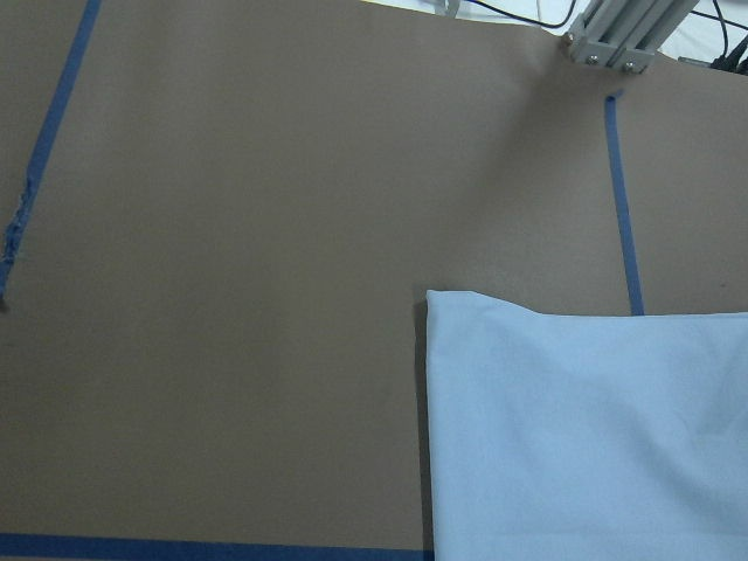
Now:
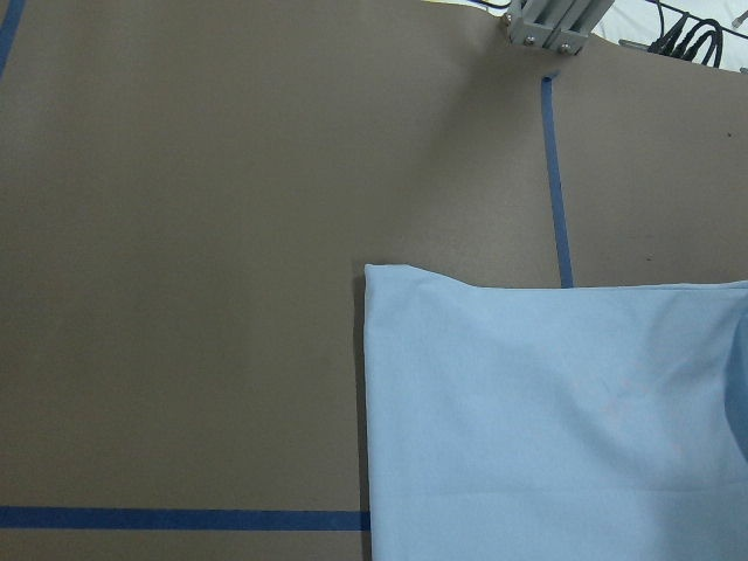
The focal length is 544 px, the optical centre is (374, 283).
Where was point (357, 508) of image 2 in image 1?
[419, 547]
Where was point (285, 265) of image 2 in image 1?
[345, 290]
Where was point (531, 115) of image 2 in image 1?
[594, 135]
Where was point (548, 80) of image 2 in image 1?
[612, 99]
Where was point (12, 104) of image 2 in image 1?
[79, 129]
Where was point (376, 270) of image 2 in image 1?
[439, 296]
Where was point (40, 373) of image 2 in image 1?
[101, 398]
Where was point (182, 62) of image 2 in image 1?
[243, 86]
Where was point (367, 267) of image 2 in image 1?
[429, 293]
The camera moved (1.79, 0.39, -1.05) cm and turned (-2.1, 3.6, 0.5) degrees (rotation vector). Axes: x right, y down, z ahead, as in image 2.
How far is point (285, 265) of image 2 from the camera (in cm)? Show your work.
Same point in image 1: (345, 290)
Lens distortion: small
With the camera's turn undone = (345, 290) rotated by (2.1, -3.6, -0.5) degrees = (311, 270)
Disparity in x = 311 - 285 = 26 px
Pixels from centre = 311 - 374 = -63 px
Depth = (focal length · move right - pixels from centre · move ahead) / disparity = (544 · 1.79 - (-63) · (-1.05)) / 26 = (973.76 - 66.15) / 26 = 907.61 / 26 = 34.9 cm
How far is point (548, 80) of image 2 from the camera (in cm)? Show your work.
Same point in image 1: (612, 99)
Lens distortion: small
With the camera's turn undone = (612, 99) rotated by (2.1, -3.6, -0.5) degrees = (573, 80)
Disparity in x = 573 - 548 = 25 px
Pixels from centre = 573 - 374 = 199 px
Depth = (focal length · move right - pixels from centre · move ahead) / disparity = (544 · 1.79 - 199 · (-1.05)) / 25 = (973.76 - (-208.95)) / 25 = 1182.71 / 25 = 47.3 cm
